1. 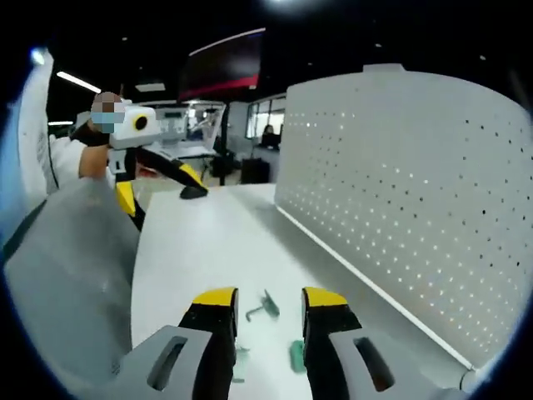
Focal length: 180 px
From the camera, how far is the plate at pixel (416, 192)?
Depth: 184 mm.
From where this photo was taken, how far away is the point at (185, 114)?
The point at (185, 114) sits about 4633 mm away.
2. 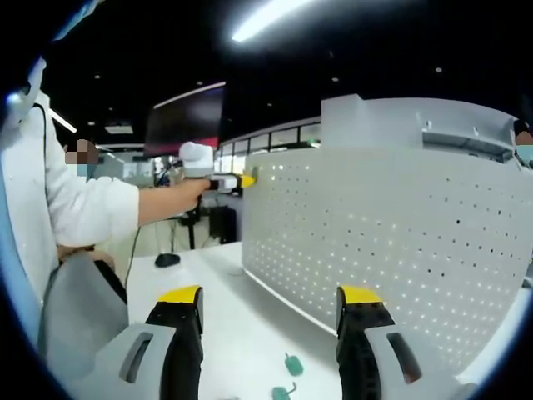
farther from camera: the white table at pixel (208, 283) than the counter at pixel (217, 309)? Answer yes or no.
yes
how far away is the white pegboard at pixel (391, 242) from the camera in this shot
Estimated at 214 mm.
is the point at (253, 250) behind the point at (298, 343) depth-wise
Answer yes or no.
yes
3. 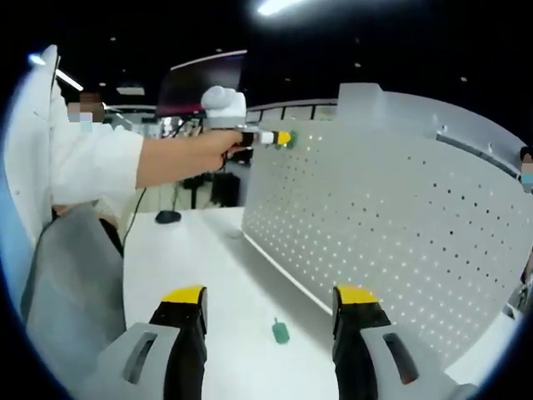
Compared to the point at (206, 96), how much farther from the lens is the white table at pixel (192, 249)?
212 mm, approximately.
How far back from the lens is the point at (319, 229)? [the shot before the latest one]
It's about 322 mm away.
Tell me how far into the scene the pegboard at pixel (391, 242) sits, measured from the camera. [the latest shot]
It's 223 mm away.
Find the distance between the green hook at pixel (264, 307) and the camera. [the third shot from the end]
Around 217 mm.
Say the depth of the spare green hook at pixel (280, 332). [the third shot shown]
Maybe 248 mm.
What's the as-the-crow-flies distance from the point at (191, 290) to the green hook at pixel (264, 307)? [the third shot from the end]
They're about 112 mm apart.
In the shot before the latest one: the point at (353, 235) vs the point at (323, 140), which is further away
The farther one is the point at (323, 140).
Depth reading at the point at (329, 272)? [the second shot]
Approximately 305 mm.
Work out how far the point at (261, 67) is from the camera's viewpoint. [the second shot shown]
About 2019 mm.
